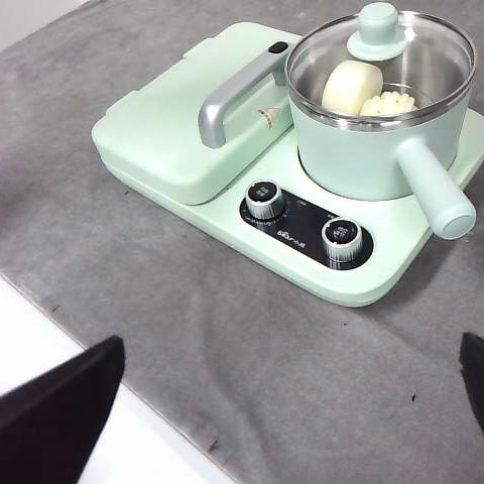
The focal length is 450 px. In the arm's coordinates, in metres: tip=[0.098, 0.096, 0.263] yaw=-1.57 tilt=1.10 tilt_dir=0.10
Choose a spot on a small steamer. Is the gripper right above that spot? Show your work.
Small steamer: at (379, 151)
Going straight down, the gripper lands: below the image
Gap right in the image: about 0.047 m
Gap up in the image: about 0.232 m
Image right, in the arm's axes = (cos(yaw), sin(yaw)) = (cos(-1.57), sin(-1.57)) = (0.001, -1.000)
Image up, in the arm's axes = (-sin(yaw), cos(yaw)) = (1.000, 0.001)
Move = gap right * image right + gap up * image up = 0.047 * (0.001, -1.000) + 0.232 * (1.000, 0.001) = (0.232, -0.047) m
Target = tip + move = (0.098, 0.096) + (0.232, -0.047) = (0.330, 0.049) m
Distance to move = sqrt(0.232^2 + (-0.047)^2) = 0.237 m
Lined up (within 0.02 m)? 0.237 >= 0.02, so no
